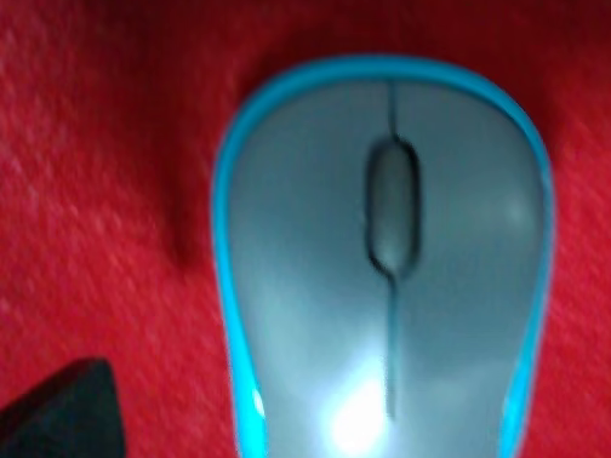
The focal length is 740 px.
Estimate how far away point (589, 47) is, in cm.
13.0
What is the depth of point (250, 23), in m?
0.125
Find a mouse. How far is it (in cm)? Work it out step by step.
Location: (383, 204)
Endpoints: (218, 282), (549, 282)
Size in the image = 549 - 218 = 331 px
Physical size: about 5.7 cm
Depth = focal length * physical size / size in the image = 740 * 5.7 / 331 = 12.7 cm
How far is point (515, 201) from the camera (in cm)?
11.9
